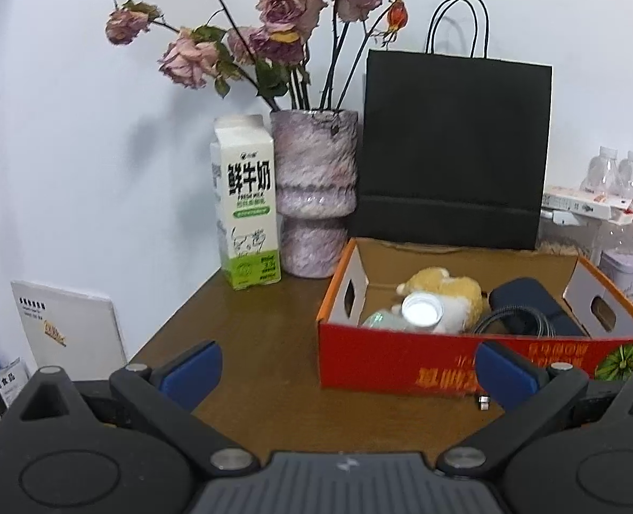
Query: Estimate the camera's range to point (x=607, y=102). I need it in inches.
Result: Approximately 19.6 in.
Query: What's the as-the-crow-flies distance from point (x=82, y=347) to point (x=575, y=94)? I need it in inches.
Result: Approximately 48.4 in.
Query: By how much does the camera's distance to point (x=394, y=294) exceed its distance to point (x=135, y=511)? I need it in inches.
Result: Approximately 18.7 in.
Query: please estimate depth for point (x=575, y=94)
I need it in inches.
Result: Approximately 20.1 in.
Query: Tell me by how much point (x=82, y=347) is farther from the camera than point (x=495, y=432). I need it in inches.
Result: Approximately 33.3 in.
